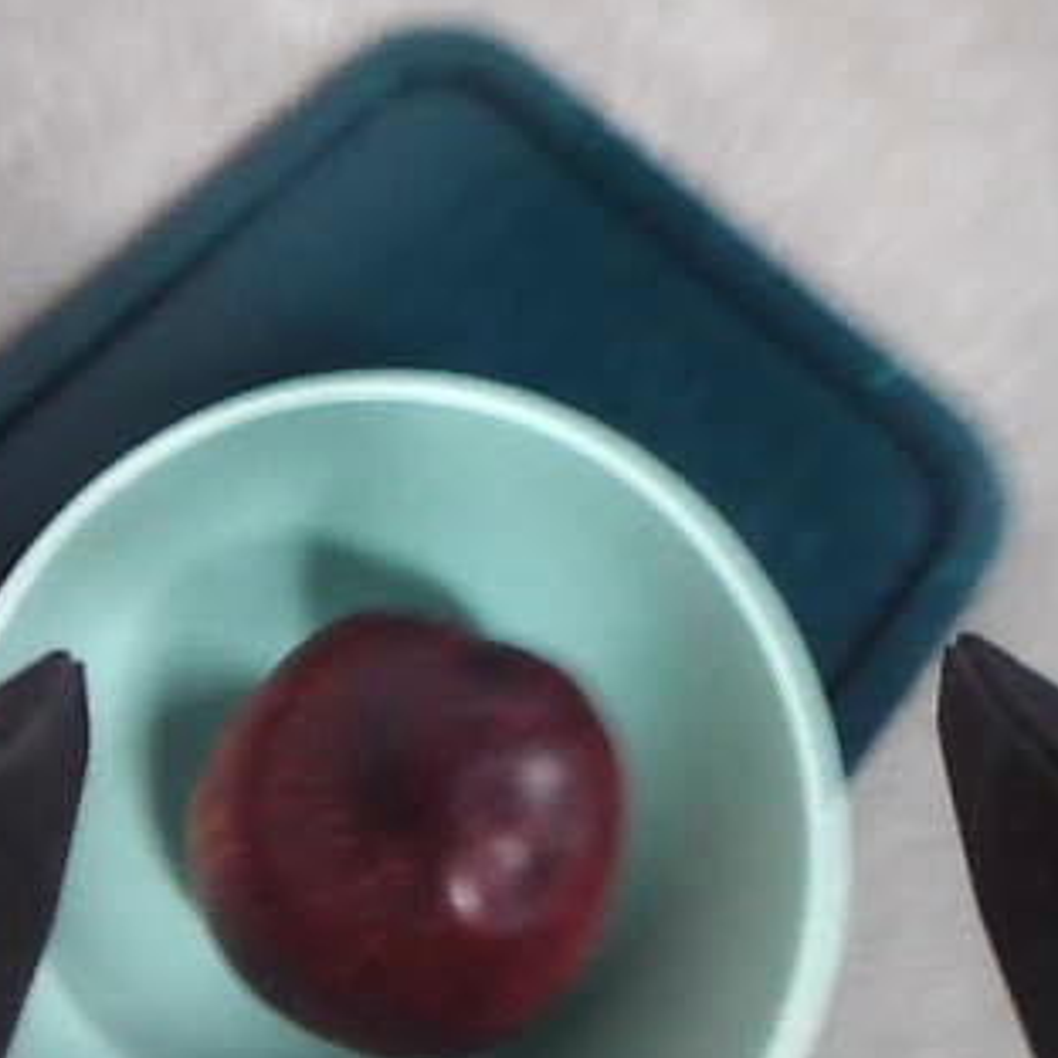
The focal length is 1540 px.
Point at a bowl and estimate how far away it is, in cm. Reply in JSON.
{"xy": [734, 863], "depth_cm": 22.9}
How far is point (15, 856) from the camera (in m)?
0.107
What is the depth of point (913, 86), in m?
0.357
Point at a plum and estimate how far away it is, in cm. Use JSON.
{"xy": [401, 835], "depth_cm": 20.5}
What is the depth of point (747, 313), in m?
0.316
